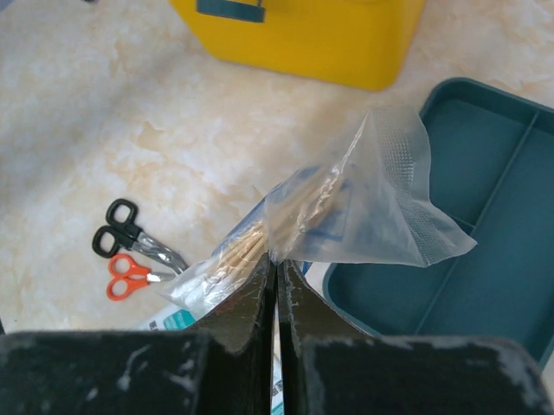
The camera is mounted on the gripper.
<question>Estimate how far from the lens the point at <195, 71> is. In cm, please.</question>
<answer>41.0 cm or so.</answer>
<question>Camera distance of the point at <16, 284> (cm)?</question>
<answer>40.8 cm, roughly.</answer>
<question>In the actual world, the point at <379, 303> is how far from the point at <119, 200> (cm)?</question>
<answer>approx 27.7 cm</answer>
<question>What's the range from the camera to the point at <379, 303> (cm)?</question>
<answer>It's 30.0 cm away.</answer>
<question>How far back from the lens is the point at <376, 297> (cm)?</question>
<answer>Approximately 30.2 cm.</answer>
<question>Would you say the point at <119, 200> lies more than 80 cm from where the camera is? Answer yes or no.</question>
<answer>no</answer>
